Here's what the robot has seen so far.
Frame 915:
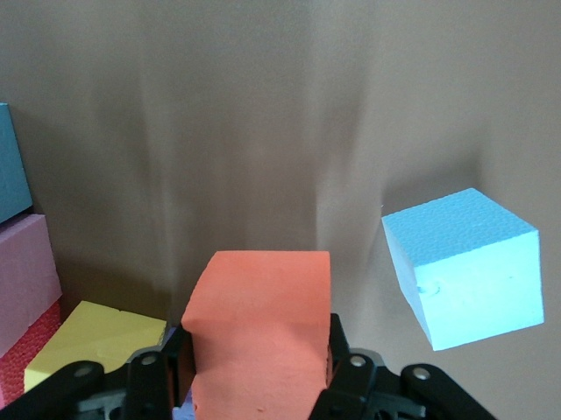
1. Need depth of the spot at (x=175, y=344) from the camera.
12.8 cm
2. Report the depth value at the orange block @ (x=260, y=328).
13.1 cm
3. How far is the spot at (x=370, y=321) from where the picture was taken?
25.2 cm
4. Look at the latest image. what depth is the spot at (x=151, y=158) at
20.1 cm
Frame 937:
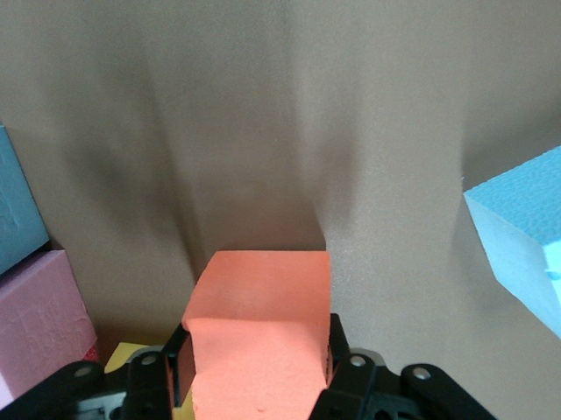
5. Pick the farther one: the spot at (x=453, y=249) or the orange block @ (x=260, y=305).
The spot at (x=453, y=249)
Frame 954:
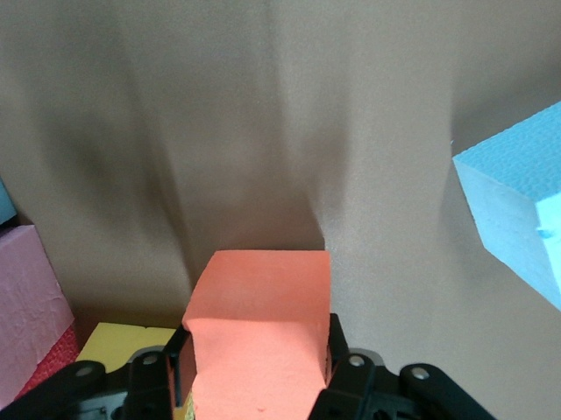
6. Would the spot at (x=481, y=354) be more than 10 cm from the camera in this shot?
Yes
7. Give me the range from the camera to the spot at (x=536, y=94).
15.9 cm
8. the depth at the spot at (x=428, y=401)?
9.4 cm
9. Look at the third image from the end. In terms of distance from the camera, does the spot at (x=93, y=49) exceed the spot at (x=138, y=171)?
No
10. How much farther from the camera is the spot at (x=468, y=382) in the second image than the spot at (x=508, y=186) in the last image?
9.2 cm
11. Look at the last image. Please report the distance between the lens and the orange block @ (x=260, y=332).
13.1 cm
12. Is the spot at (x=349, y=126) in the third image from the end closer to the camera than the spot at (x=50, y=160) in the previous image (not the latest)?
No
